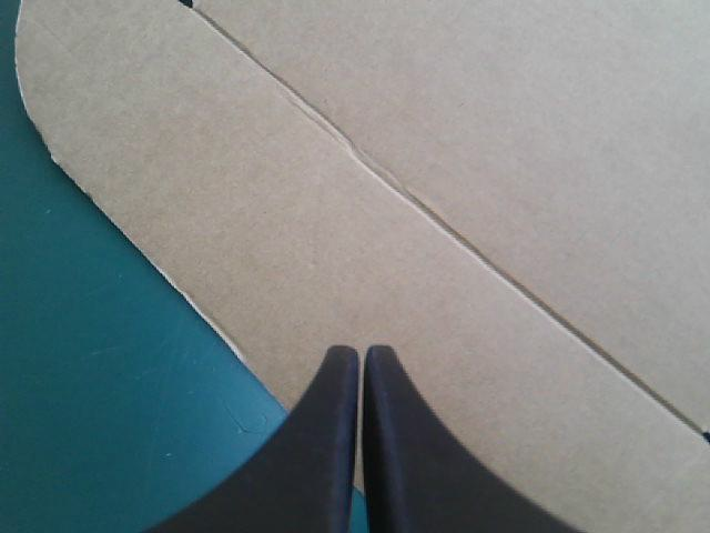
The spot at pixel (x=52, y=280) is at a depth of 24.3 centimetres.
As far as I can tell, the spot at pixel (x=317, y=401) is 9.2 centimetres from the camera.
From the lens, the spot at pixel (x=50, y=272) is about 24.4 centimetres away.
The spot at pixel (x=33, y=160) lies at roughly 26.7 centimetres from the camera.
The straight-line distance between the spot at pixel (x=50, y=272) and the spot at pixel (x=33, y=160) is 6.1 centimetres.
Along the camera's viewing axis, the spot at pixel (x=115, y=505) is 20.7 centimetres out.
From the lens, the spot at pixel (x=130, y=328) is about 23.3 centimetres away.
Seen from the camera, the spot at pixel (x=94, y=434) lies at a depth of 21.7 centimetres.
